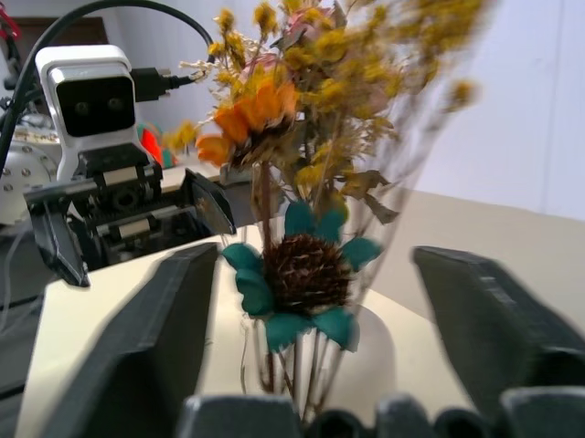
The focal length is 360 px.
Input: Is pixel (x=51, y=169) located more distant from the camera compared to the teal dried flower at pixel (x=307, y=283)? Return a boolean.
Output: True
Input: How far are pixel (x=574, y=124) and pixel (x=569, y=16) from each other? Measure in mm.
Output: About 158 mm.
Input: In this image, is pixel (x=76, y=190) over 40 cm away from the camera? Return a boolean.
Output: False
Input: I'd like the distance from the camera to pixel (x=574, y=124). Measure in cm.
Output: 55.7 cm or so.
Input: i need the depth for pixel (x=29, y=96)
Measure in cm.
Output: Its depth is about 22.1 cm.
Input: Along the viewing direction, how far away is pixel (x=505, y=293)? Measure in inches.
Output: The camera is 2.8 in from pixel (x=505, y=293).
